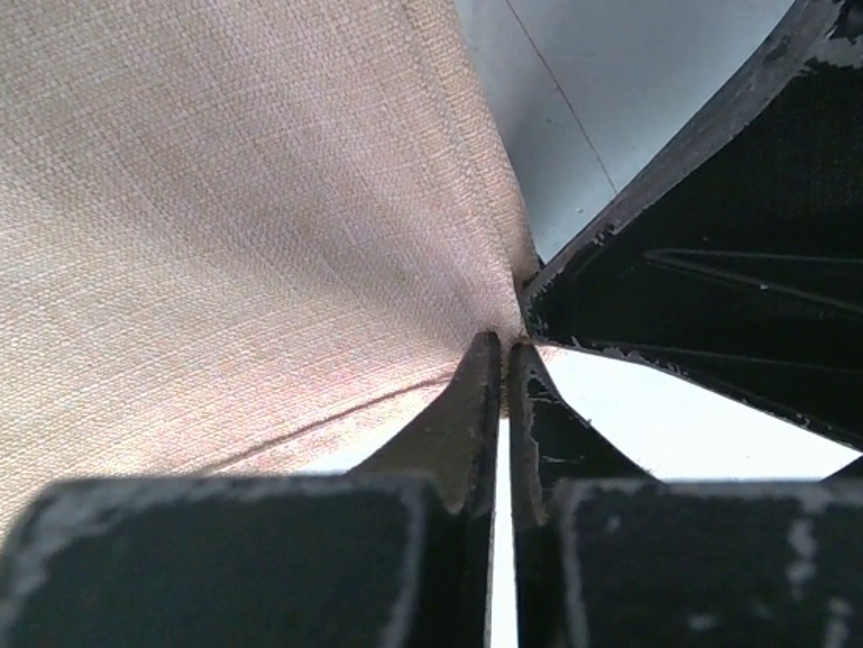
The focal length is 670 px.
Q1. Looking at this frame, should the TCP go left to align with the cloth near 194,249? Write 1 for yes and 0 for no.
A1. 1

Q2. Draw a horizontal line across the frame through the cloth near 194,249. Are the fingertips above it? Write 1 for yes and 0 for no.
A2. 0

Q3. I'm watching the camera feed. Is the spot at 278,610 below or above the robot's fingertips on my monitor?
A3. below

